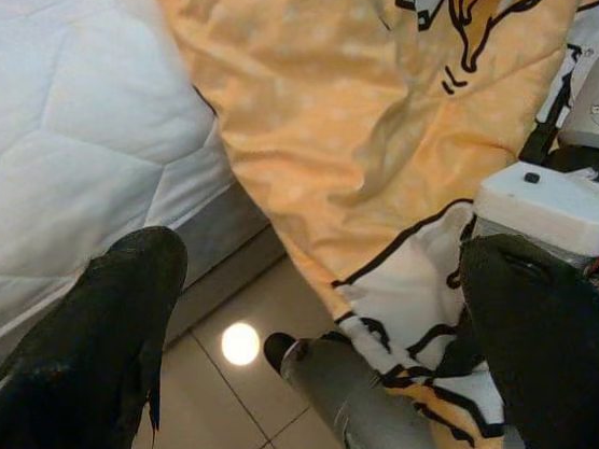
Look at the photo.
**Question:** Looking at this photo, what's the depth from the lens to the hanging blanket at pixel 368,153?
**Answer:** Looks like 0.314 m.

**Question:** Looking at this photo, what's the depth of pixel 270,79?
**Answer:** Looks like 0.325 m.

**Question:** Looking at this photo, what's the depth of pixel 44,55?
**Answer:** Looks like 0.316 m.

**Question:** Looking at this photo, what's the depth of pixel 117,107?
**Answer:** Looks like 0.320 m.

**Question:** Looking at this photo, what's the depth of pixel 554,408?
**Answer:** Looks like 0.069 m.

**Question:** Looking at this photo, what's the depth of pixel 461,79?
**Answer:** Looks like 0.361 m.

